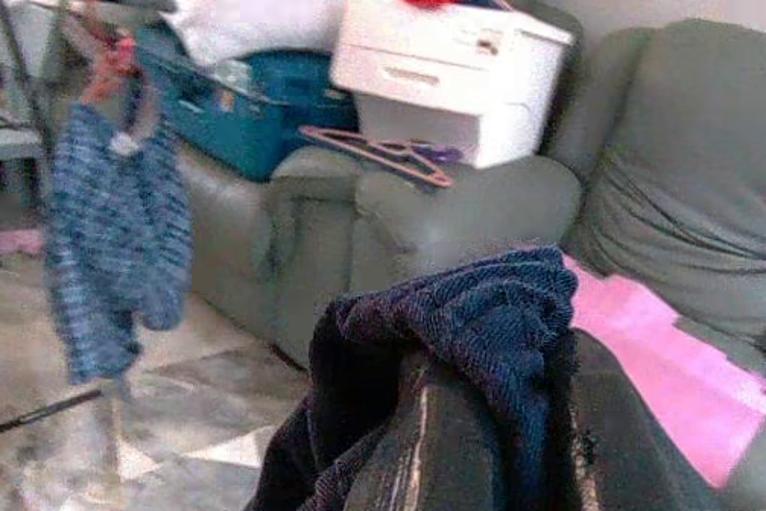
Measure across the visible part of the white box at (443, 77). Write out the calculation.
Real size ≈ 25.7 cm
Edges: (425, 142), (464, 5)
Size in pixels = √((464 - 425)² + (142 - 5)²) = 142 px
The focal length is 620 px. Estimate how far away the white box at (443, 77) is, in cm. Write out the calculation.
Distance from the camera = focal length × real size / size in pixels = 620 × 25.7 / 142 = 112.2 cm
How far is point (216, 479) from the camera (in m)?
1.125
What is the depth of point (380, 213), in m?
1.126
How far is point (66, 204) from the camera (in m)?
0.777
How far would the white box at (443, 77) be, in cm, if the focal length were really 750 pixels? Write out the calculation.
Distance from the camera = focal length × real size / size in pixels = 750 × 25.7 / 142 = 135.7 cm
